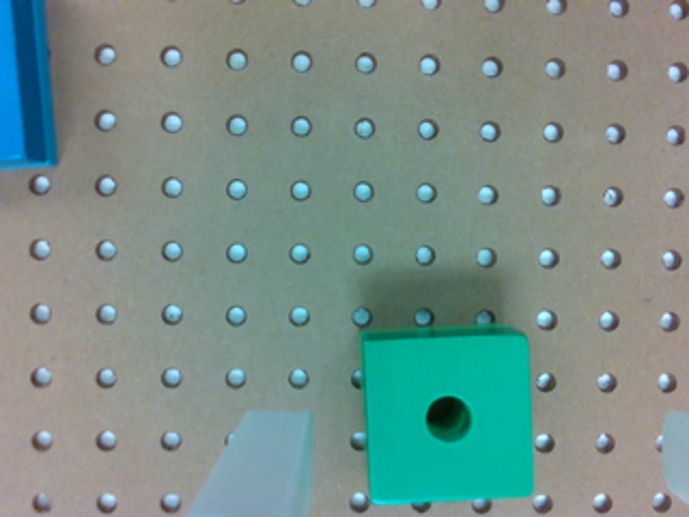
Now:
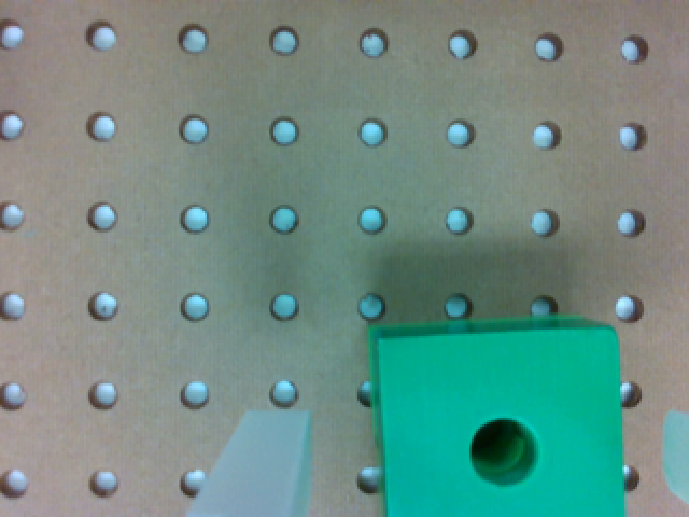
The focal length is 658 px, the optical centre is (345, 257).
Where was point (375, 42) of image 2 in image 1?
[366, 127]
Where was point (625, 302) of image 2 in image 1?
[544, 315]
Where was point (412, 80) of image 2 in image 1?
[392, 155]
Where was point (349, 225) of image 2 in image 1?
[346, 257]
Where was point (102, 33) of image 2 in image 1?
[172, 121]
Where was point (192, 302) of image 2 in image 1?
[234, 312]
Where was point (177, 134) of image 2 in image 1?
[225, 193]
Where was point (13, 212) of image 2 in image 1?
[109, 247]
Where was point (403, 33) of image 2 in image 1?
[386, 122]
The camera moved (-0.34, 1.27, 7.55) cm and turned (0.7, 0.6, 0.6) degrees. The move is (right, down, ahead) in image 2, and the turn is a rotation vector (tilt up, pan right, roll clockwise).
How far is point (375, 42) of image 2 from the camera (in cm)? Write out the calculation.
In image 1: (366, 127)
Lens distortion: small
With the camera's turn undone = (366, 127) rotated by (-0.7, -0.6, -0.6) degrees = (358, 135)
Parallax in y = 135 − 42 = 93 px
Pixels from centre = 135 − 257 = -122 px
Depth = (focal length × move down − pixels from centre × move ahead) ÷ parallax = (658 × 1.27 − (-122) × 7.55) ÷ 93 = (835.66 − (-921.1)) ÷ 93 = 1756.76 ÷ 93 = 18.9 cm
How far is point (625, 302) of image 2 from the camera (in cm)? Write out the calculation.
In image 1: (544, 315)
Lens distortion: small
With the camera's turn undone = (544, 315) rotated by (-0.7, -0.6, -0.6) degrees = (537, 321)
Parallax in x = 537 − 625 = -88 px
Pixels from centre = 537 − 345 = 192 px
Depth = (focal length × move right − pixels from centre × move ahead) ÷ parallax = (658 × (-0.34) − 192 × 7.55) ÷ (-88) = (-223.72 − 1449.6) ÷ (-88) = -1673.32 ÷ (-88) = 19.0 cm
